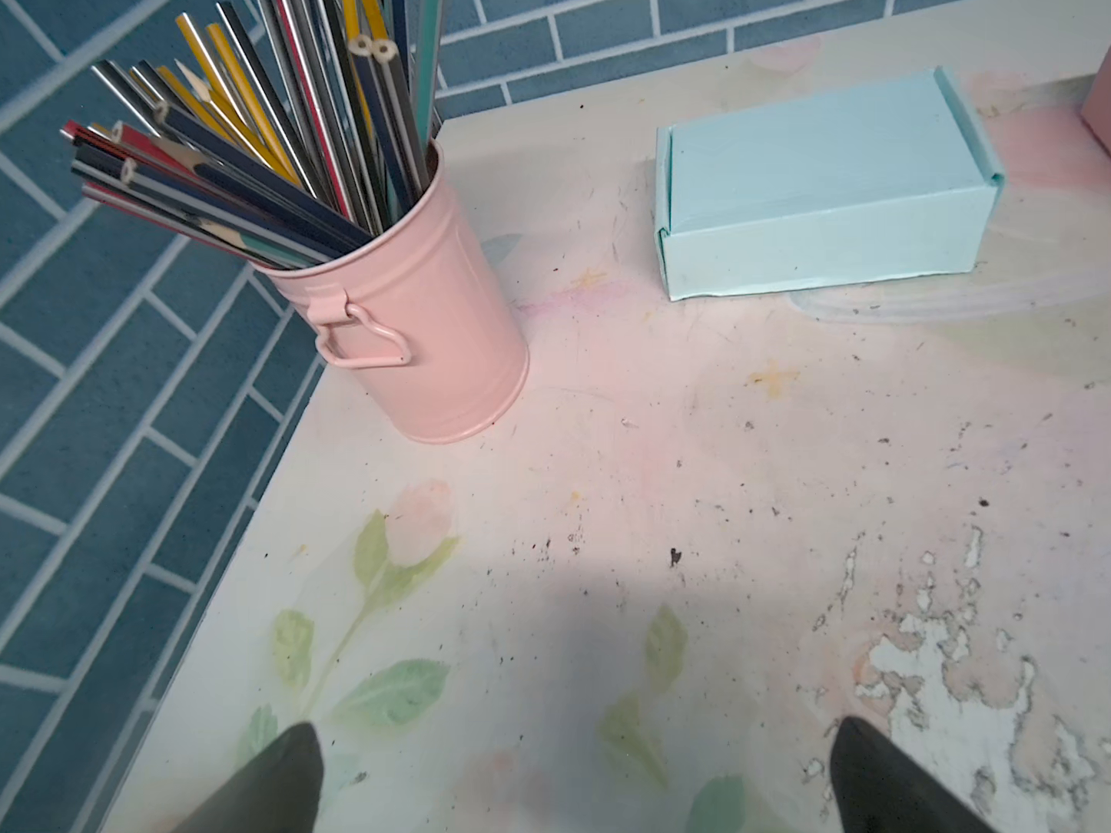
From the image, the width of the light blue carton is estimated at 11 centimetres.
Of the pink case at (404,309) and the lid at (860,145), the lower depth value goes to the pink case.
